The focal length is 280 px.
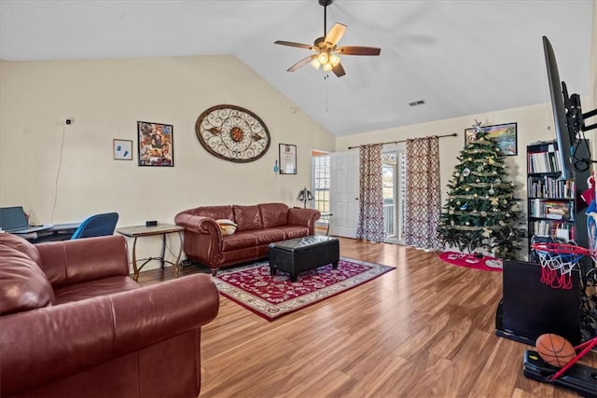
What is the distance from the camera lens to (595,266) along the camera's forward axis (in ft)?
8.34

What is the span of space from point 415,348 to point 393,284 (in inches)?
51.7

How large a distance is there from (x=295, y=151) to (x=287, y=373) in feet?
15.2

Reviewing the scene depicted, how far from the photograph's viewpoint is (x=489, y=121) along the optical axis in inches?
181

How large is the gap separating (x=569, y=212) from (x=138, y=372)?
4.85 metres

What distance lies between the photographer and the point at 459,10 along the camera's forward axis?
9.93 feet

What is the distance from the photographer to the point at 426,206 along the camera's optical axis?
5.14 meters

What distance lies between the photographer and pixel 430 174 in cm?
509

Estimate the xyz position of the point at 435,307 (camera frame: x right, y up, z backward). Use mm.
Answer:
(1317, -1042, -2695)

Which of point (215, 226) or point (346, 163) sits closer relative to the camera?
point (215, 226)

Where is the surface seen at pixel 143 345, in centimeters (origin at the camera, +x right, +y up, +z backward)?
(-62, -58, -111)

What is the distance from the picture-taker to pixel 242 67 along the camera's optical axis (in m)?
5.03

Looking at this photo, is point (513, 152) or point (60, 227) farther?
point (513, 152)

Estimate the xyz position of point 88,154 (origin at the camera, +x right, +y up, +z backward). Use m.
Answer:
(-2.66, 0.57, -3.54)

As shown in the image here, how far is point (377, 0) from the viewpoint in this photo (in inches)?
124

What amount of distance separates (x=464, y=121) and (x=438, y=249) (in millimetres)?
2278

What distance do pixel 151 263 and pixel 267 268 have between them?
5.48 feet

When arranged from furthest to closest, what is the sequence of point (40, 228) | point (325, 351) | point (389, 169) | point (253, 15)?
1. point (389, 169)
2. point (253, 15)
3. point (40, 228)
4. point (325, 351)

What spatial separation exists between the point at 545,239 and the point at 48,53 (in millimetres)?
6212

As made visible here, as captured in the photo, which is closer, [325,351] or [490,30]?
[325,351]

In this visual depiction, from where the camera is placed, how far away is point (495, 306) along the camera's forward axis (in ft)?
8.83

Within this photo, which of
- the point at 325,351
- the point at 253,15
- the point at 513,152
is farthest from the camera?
the point at 513,152

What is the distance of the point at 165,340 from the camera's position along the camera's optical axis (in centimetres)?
127
